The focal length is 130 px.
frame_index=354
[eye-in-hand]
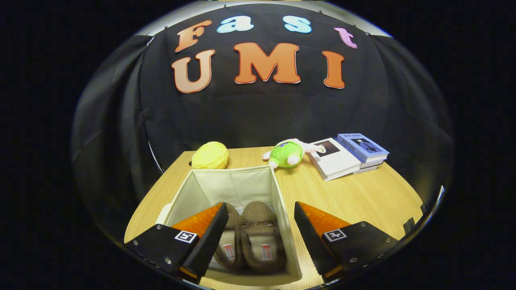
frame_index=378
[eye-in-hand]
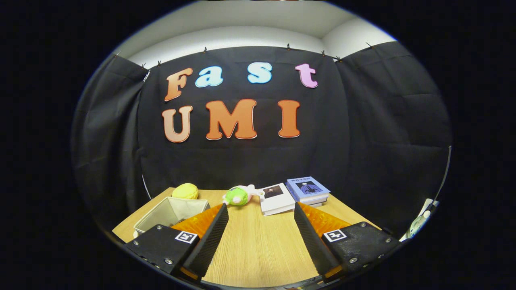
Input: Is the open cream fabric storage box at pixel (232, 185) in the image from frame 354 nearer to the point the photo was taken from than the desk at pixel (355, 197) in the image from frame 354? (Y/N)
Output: Y.
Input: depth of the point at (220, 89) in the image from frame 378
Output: 82.2 cm.
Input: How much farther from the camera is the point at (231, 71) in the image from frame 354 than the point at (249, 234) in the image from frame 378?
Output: 16.9 cm.
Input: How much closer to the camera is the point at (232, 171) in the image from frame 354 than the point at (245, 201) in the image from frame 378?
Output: 34.3 cm.
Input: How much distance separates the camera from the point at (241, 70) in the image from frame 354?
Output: 56.7 cm.
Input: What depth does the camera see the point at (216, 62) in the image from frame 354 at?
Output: 53.1 cm.
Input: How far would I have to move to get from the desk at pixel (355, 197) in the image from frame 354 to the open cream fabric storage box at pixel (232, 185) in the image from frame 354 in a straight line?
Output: 39.2 cm.
